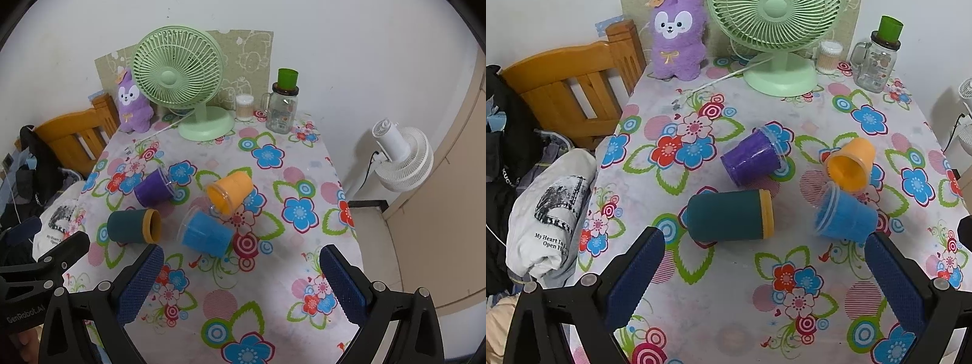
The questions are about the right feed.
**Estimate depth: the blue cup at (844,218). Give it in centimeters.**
about 28.4 centimeters

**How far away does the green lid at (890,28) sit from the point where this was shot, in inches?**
about 16.2 inches

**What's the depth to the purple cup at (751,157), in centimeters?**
about 33.9 centimeters

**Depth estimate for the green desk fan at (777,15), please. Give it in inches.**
about 12.6 inches

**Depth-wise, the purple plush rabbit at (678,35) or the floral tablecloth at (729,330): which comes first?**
the floral tablecloth

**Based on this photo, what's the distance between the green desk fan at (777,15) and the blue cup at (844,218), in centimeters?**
about 30.5 centimeters

